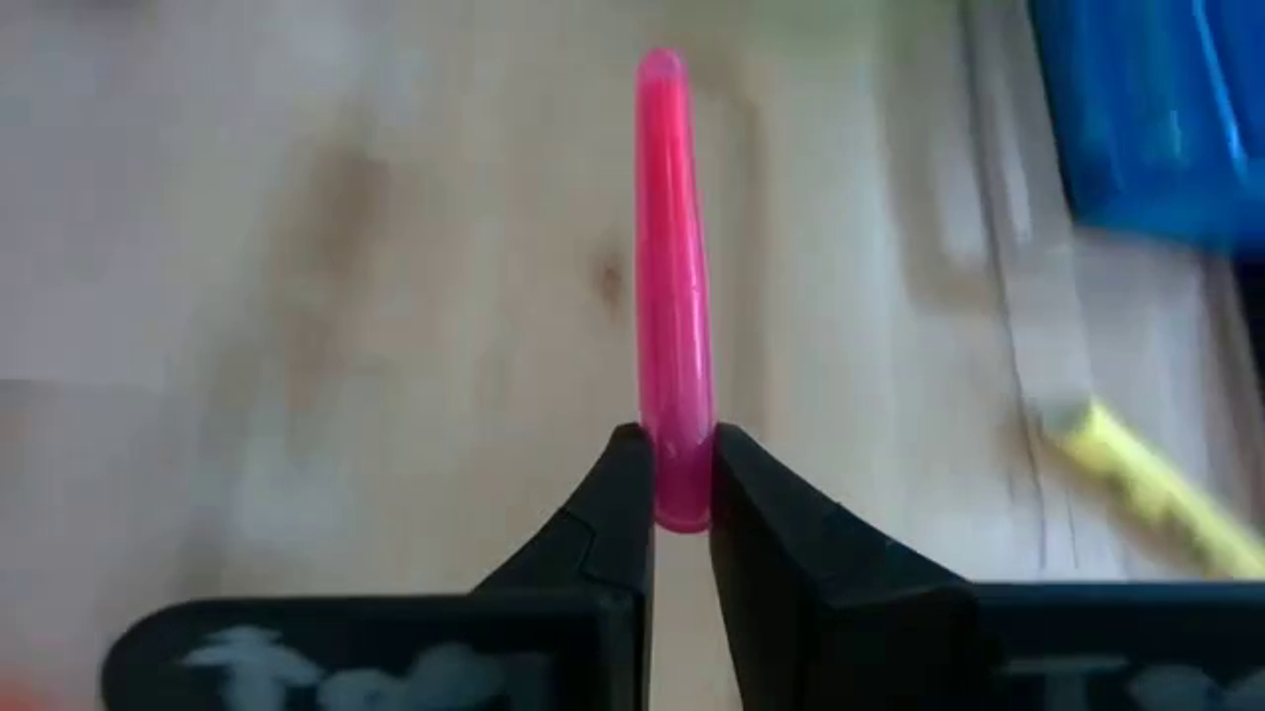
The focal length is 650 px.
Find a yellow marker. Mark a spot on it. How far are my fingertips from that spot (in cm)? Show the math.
Where the fingertips would meet: pixel (691, 459), depth ≈ 10.9 cm
Yellow marker: pixel (1088, 433), depth ≈ 19.9 cm
Forward = object depth − fingertip depth = 19.9 − 10.9 = 9.0 cm
Right of the fingertips ≈ 13.3 cm
Down from the fingertips ≈ 0.8 cm
Straight-line distance = √(forward² + right² + down²) = √(9.0² + 13.3² + 0.8²) = 16.1 cm
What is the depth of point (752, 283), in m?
0.19
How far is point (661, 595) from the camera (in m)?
0.16
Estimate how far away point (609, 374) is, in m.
0.17
